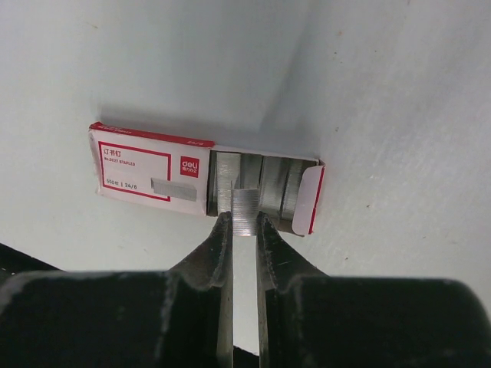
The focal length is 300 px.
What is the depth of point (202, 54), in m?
0.140
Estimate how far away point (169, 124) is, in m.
0.156
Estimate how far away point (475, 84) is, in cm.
11.9
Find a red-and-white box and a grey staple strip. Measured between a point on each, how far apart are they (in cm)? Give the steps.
Red-and-white box: pixel (139, 162), depth: about 15.7 cm
Grey staple strip: pixel (181, 191), depth: about 15.7 cm
Difference in the image plane: about 2.7 cm
Depth difference = 15.7 - 15.7 = 0.0 cm
Straight-line distance = sqrt(difference in the image plane^2 + depth difference^2) = sqrt(2.7^2 + 0.0^2) = 2.7 cm
